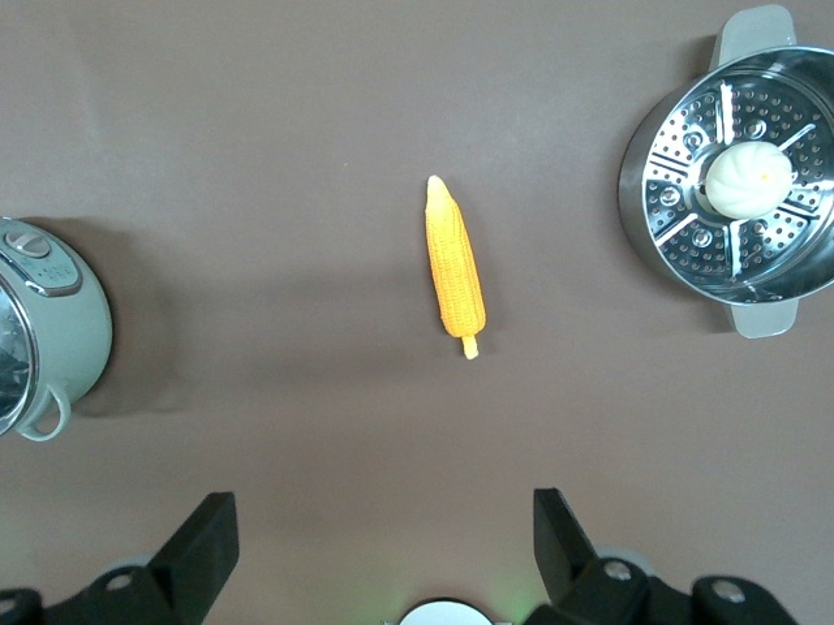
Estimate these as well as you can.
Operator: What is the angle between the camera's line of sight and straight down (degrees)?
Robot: About 14°.
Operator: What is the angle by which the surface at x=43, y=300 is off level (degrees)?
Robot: About 84°.
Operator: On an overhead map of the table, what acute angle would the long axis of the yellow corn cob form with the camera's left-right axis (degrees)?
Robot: About 76°.
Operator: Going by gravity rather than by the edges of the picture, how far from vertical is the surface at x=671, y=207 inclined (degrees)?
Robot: About 90°.
